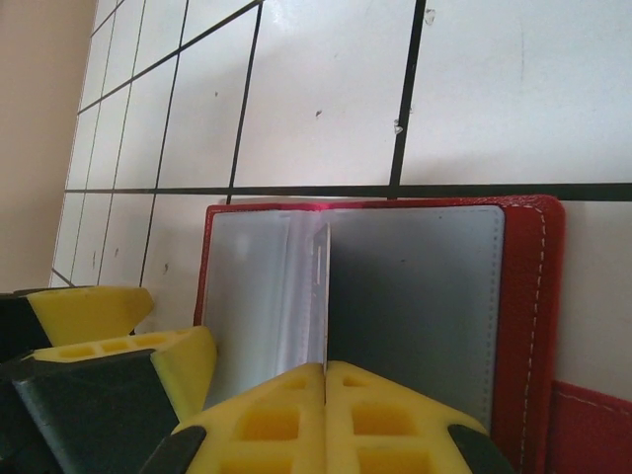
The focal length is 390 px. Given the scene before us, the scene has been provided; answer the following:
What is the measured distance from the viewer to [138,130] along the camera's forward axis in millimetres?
313

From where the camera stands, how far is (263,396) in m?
0.074

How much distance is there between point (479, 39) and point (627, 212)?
2.40 inches

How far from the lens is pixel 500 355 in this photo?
0.293 feet

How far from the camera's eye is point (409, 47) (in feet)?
0.414

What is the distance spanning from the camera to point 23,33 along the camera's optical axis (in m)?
0.500

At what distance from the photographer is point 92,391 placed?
0.383 ft

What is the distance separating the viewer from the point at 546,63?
0.095 metres

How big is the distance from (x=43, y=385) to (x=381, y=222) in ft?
0.352

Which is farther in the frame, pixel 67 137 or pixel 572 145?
pixel 67 137

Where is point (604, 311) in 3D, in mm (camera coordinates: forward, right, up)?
(81, 61, -15)

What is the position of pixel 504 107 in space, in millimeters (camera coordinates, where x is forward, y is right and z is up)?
(102, 49, 35)

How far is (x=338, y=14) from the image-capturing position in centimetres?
15.4

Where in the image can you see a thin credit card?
(323, 286)

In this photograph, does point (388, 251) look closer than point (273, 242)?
Yes

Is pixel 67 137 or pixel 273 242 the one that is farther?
pixel 67 137

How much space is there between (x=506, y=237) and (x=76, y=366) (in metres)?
0.125

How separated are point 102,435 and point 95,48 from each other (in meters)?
0.501
